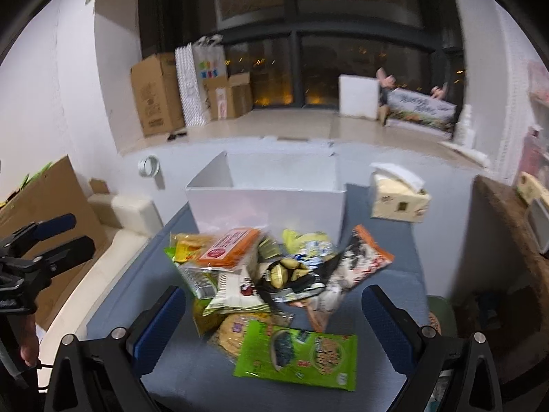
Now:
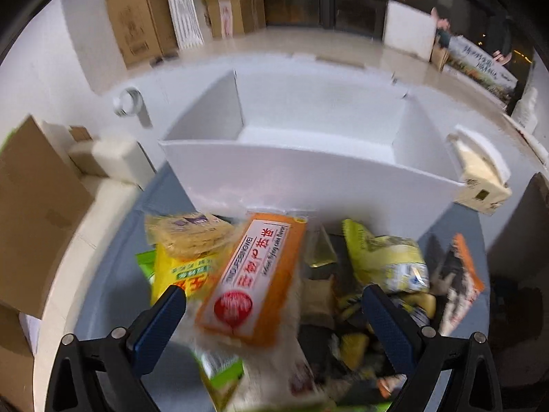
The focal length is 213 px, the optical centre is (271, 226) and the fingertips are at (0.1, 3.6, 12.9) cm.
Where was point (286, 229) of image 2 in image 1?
[247, 231]
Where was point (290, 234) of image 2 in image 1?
[249, 232]
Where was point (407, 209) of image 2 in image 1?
[317, 215]
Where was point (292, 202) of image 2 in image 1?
[255, 222]
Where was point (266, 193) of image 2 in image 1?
[240, 218]
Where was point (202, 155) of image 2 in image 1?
[206, 196]
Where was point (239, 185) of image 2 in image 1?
[227, 214]
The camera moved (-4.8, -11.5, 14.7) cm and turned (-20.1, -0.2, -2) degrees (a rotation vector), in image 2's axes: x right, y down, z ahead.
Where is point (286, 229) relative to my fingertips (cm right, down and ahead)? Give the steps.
Match in image 1: (247, 231)
Lens distortion: small
Without the rotation = (247, 231) rotated by (20.1, 0.2, 2) degrees = (248, 153)
Parallax in y = 153 - 229 = -76 px
Pixels from centre = 153 - 226 = -73 px
Depth = (focal length × move down - pixels from centre × move ahead) / parallax = (213 × (-11.5) - (-73) × 14.7) / (-76) = (-2449.5 - (-1073.1)) / (-76) = -1376.4 / (-76) = 18.1 cm
Right of the camera = (x - centre x) × depth / focal length = (286 - 271) × 18.1 / 213 = 1.3 cm
Down from the camera = (y - centre y) × depth / focal length = (229 - 226) × 18.1 / 213 = 0.3 cm
Offset = (right, down, depth) - fingertips = (1.3, 0.3, 18.1) - (0.1, 3.6, 12.9) = (1.2, -3.3, 5.2) cm
Between the fingers? no
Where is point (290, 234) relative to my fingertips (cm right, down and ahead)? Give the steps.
Match in image 1: (249, 232)
Lens distortion: small
Without the rotation = (249, 232) rotated by (20.1, 0.2, 2) degrees = (250, 154)
Parallax in y = 154 - 234 = -80 px
Pixels from centre = 154 - 226 = -72 px
Depth = (focal length × move down - pixels from centre × move ahead) / parallax = (213 × (-11.5) - (-72) × 14.7) / (-80) = (-2449.5 - (-1058.4)) / (-80) = -1391.1 / (-80) = 17.4 cm
Right of the camera = (x - centre x) × depth / focal length = (290 - 271) × 17.4 / 213 = 1.6 cm
Down from the camera = (y - centre y) × depth / focal length = (234 - 226) × 17.4 / 213 = 0.7 cm
Offset = (right, down, depth) - fingertips = (1.6, 0.7, 17.4) - (0.1, 3.6, 12.9) = (1.5, -2.9, 4.5) cm
Between the fingers? no
